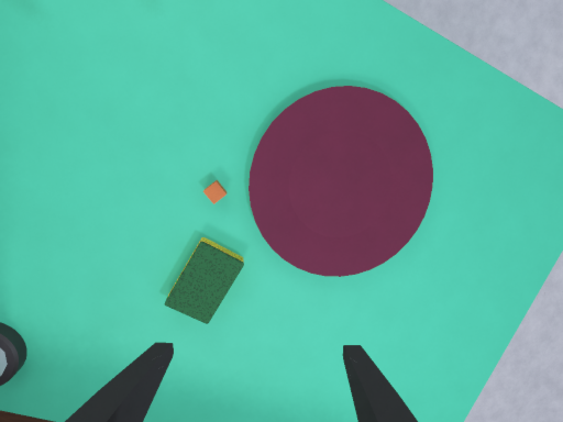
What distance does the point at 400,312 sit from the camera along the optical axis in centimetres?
49.8

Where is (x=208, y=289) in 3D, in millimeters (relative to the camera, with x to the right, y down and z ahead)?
(-97, 104, 416)

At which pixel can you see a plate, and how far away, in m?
(341, 180), 0.434 m

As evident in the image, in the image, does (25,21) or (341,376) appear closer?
(25,21)

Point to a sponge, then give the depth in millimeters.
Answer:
(205, 280), 413 millimeters

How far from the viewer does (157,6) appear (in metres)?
0.362

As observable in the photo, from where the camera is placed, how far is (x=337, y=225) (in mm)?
447

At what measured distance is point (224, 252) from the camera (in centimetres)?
41.7

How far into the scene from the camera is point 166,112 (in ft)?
1.270

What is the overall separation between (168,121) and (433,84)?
355mm

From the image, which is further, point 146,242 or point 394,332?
point 394,332

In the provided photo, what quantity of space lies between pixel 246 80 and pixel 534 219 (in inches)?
19.30

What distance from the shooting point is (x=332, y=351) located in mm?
494

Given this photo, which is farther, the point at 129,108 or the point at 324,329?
the point at 324,329

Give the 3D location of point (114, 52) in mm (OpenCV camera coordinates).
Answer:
(-194, -185, 366)

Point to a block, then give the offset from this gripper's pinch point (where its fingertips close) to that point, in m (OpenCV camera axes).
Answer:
(214, 191), offset (-0.074, -0.082, 0.263)

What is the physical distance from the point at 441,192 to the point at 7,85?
57.0cm

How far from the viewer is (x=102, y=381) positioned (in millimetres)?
448

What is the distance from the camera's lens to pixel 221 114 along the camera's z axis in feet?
1.303

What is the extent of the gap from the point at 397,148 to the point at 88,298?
46.3 centimetres
